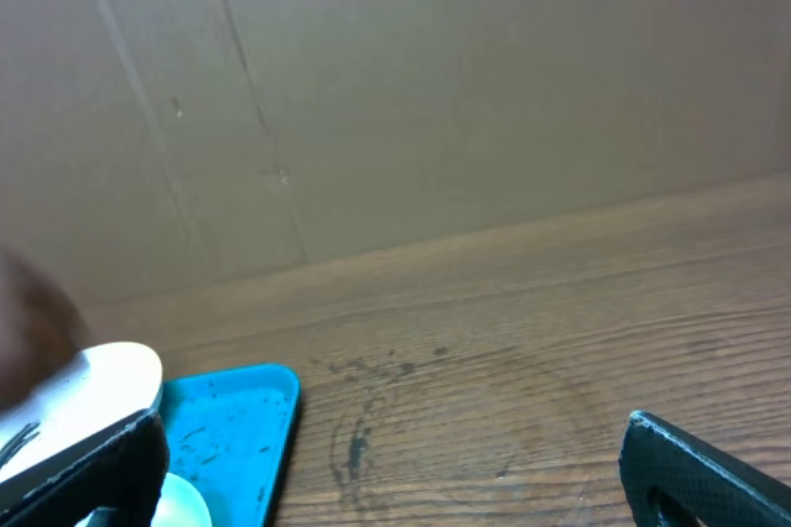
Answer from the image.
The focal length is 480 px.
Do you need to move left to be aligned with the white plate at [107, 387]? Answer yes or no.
yes

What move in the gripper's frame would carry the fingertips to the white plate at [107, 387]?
269 mm to the left, then 220 mm down, then 280 mm forward

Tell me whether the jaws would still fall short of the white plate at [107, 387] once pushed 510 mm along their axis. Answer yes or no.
no

